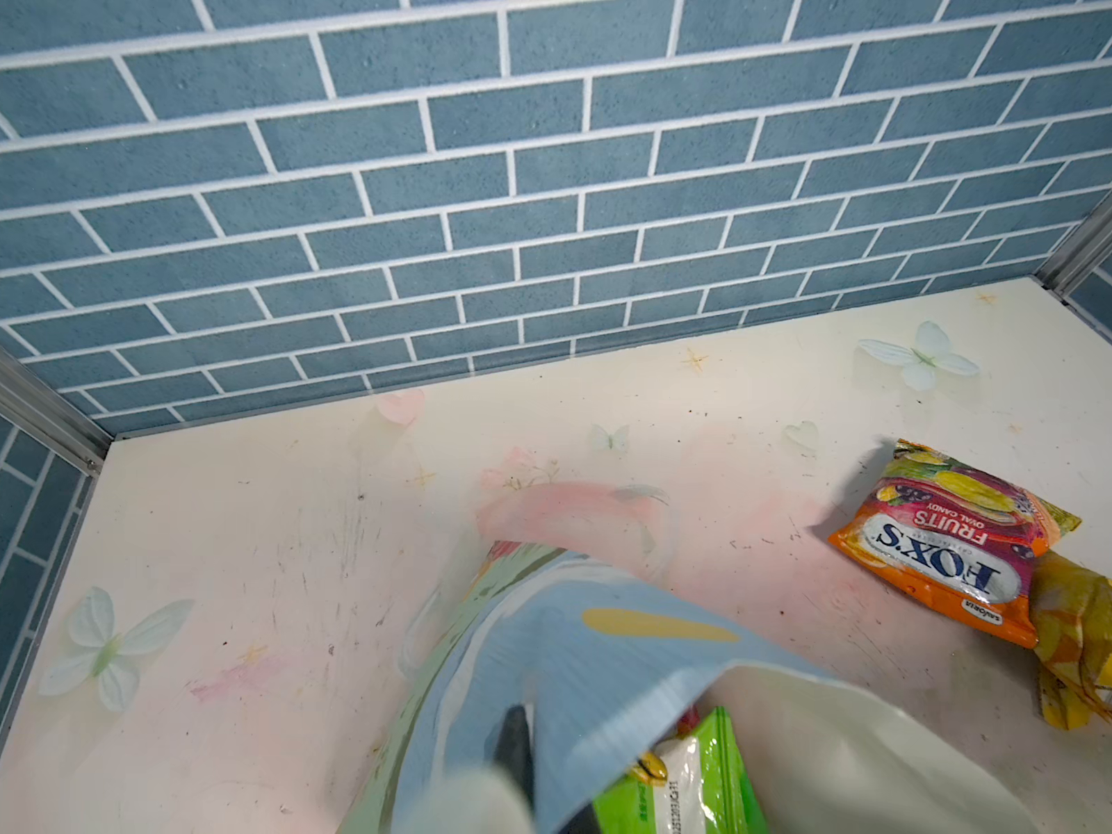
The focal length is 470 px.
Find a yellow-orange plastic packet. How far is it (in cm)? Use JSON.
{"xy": [948, 531], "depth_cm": 36.3}
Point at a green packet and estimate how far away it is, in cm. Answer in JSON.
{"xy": [707, 800], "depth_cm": 18.6}
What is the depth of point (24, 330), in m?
0.426
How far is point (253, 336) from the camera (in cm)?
47.8
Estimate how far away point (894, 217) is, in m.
0.508
